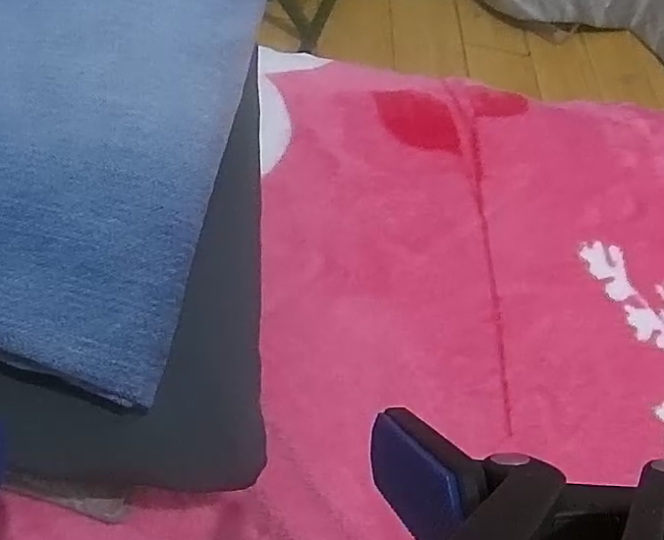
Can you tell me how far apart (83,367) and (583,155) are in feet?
0.941

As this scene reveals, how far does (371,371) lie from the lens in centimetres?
27.7

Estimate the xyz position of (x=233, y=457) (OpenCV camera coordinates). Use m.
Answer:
(-0.027, 0.053, 0.202)

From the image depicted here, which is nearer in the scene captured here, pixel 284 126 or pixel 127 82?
pixel 127 82

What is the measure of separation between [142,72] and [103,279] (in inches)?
2.47

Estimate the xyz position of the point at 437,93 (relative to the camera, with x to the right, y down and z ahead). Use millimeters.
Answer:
(55, -88, 362)

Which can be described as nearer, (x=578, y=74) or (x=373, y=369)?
(x=373, y=369)

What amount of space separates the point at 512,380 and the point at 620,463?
0.192 feet

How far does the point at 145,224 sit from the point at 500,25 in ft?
3.911

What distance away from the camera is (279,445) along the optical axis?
0.255m

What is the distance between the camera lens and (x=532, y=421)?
0.912ft

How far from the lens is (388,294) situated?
29.7 cm

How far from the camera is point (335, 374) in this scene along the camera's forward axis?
27.4 cm

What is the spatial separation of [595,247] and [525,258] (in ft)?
0.133

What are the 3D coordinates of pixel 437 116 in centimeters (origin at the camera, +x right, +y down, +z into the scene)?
(5.3, -7.4, 35.2)

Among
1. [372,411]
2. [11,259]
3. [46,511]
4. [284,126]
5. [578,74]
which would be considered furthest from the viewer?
[578,74]

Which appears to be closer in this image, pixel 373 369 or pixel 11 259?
pixel 11 259

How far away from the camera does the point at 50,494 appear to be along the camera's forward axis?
0.723 ft

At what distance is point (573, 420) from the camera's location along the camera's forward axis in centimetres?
28.1

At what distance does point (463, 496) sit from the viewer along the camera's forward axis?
3.75 inches

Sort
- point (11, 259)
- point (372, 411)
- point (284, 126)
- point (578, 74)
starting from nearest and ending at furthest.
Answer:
point (11, 259), point (372, 411), point (284, 126), point (578, 74)

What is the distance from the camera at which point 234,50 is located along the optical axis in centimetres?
20.3

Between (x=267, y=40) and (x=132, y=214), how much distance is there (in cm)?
99.4
